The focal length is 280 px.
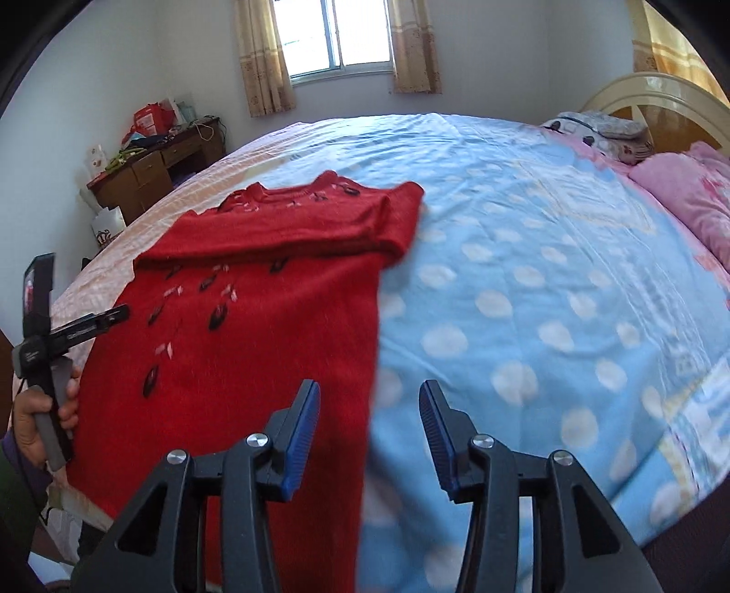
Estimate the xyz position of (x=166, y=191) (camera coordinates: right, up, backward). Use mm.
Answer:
(-1305, 794, -1351)

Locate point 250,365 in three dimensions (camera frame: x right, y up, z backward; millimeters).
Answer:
(-80, -36, -179)

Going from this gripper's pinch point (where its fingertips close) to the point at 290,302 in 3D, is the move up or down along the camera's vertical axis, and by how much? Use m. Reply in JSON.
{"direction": "up", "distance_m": 0.045}

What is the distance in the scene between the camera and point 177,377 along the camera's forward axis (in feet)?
0.584

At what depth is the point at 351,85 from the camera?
153.7cm

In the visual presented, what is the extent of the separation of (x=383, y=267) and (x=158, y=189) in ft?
6.051

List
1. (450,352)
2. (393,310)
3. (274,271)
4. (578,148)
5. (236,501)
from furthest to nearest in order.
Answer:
(578,148) → (274,271) → (393,310) → (450,352) → (236,501)

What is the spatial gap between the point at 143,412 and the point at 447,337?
9.45 inches

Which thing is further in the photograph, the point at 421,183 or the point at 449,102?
the point at 449,102

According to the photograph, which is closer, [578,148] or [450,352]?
[450,352]

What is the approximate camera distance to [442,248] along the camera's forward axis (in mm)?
257

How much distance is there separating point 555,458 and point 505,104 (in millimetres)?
2256

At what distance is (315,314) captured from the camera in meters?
0.199

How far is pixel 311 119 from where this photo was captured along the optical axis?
174.8 cm

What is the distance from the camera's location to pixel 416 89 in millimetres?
1438

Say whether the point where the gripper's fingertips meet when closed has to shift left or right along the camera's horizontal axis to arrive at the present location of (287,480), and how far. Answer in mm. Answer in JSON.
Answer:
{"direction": "left", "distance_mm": 23}

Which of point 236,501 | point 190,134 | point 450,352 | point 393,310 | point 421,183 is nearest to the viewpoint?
point 236,501

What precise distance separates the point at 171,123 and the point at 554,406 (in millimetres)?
2633

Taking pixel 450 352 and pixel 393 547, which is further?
pixel 450 352

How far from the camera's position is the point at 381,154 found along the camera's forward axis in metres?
0.518

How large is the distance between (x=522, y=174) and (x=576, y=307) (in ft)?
1.126

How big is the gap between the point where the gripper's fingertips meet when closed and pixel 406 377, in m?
0.043

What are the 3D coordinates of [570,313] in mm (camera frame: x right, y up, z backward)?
(159, 0, -179)

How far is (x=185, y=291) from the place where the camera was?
24.7cm

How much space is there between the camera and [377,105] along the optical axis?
1.643 meters

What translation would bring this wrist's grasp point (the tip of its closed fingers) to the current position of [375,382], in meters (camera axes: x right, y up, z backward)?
(0.004, -0.005, -0.036)

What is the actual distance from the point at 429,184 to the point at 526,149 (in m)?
0.428
